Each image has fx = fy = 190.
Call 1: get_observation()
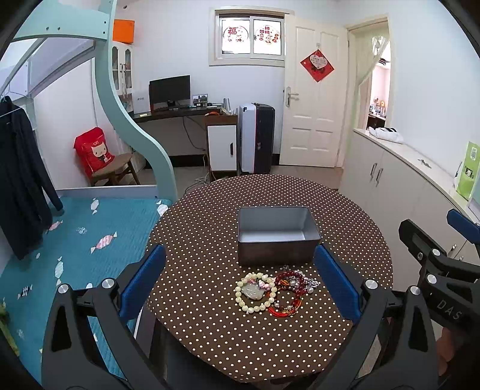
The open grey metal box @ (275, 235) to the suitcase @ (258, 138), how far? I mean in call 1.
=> Around 5.1 ft.
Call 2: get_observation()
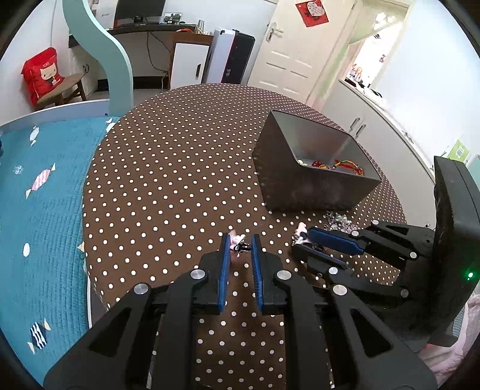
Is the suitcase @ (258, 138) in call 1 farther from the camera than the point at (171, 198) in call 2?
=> Yes.
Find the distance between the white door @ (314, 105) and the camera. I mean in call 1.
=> Around 6.3 ft.
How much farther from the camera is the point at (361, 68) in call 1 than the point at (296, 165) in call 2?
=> 4.5 ft.
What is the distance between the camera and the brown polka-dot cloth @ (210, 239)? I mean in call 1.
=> Around 1.2 ft.
